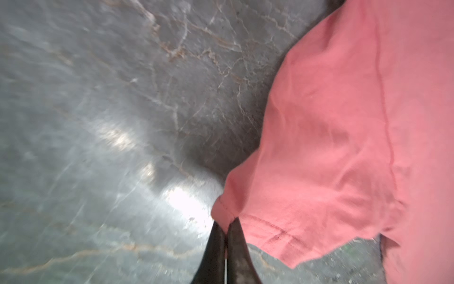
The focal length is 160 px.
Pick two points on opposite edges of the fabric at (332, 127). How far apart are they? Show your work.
Physical span ≈ 17.5 cm
Endpoints: (332, 13), (332, 249)
Apparent span = 249 - 13 = 236 px
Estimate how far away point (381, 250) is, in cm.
19.5
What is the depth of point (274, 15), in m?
0.10
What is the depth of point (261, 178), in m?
0.12
